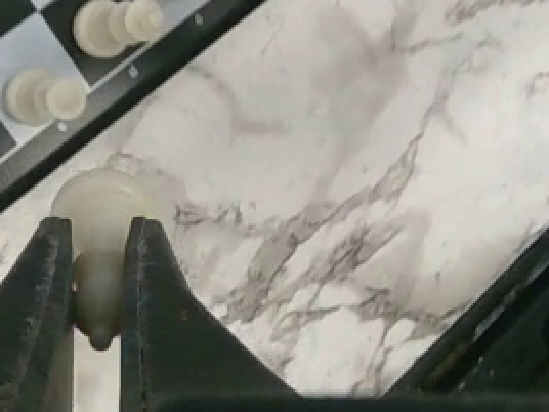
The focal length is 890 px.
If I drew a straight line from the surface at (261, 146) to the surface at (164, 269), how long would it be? Roughly 23.9 cm in a straight line.
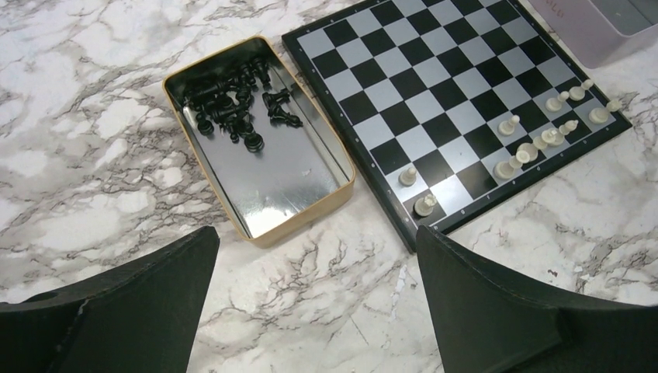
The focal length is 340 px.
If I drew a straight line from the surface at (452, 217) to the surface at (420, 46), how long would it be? Roughly 20.2 cm in a straight line.
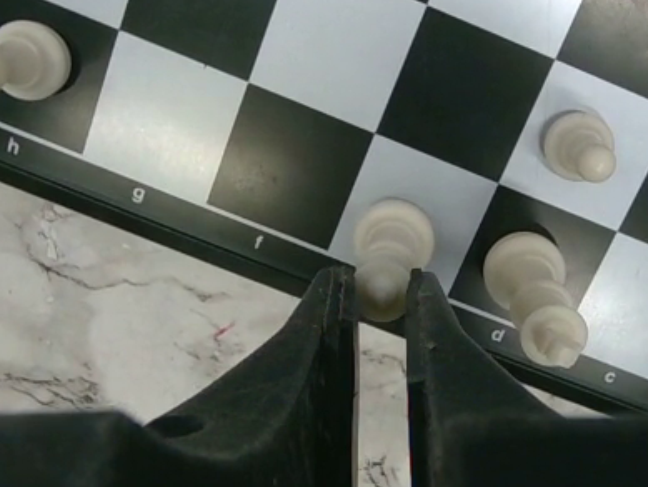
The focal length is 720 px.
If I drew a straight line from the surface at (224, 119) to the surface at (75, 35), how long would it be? Roughly 3.8 cm in a straight line.
